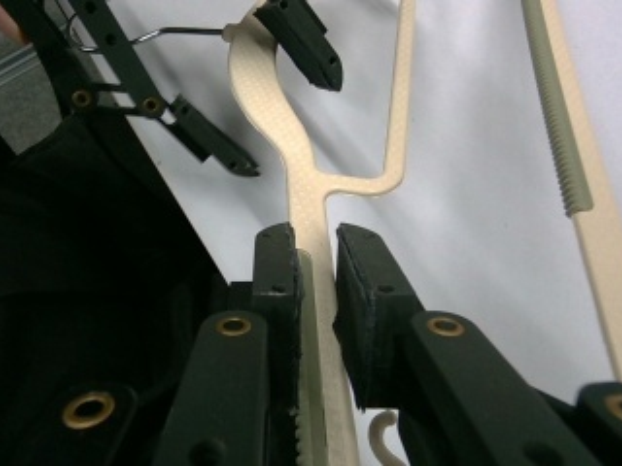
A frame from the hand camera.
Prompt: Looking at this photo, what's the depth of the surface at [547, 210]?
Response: 17.3 cm

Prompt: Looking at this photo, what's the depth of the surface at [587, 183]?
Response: 10.5 cm

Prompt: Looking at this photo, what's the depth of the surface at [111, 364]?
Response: 20.4 cm

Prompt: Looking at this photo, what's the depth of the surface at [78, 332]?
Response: 19.5 cm

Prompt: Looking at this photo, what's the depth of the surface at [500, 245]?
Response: 16.8 cm

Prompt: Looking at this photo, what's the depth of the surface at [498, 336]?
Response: 15.3 cm

